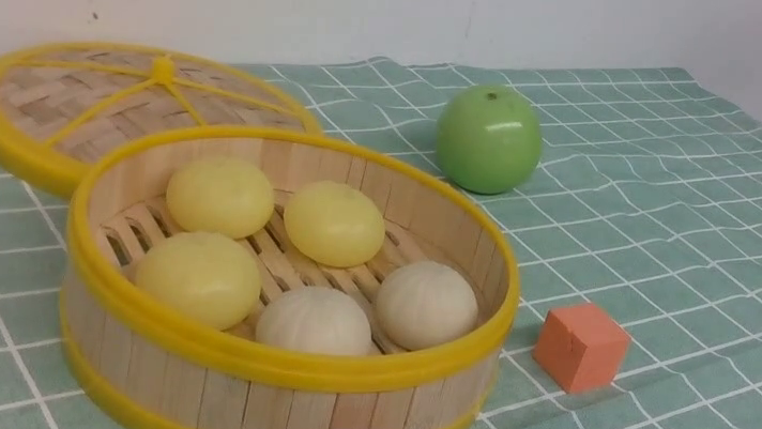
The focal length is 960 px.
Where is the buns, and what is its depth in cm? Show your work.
Pixel: (317, 319)
Opposite edges: (260, 314), (369, 324)
Size in the image = sqrt((369 - 260)^2 + (324 - 314)^2) = 109 px
True size: about 4.9 cm
Depth = focal length * true size / size in the image = 960 * 4.9 / 109 = 43.2 cm
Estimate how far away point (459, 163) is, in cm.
69.4
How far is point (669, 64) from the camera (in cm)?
115.3
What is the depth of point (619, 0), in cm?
104.0
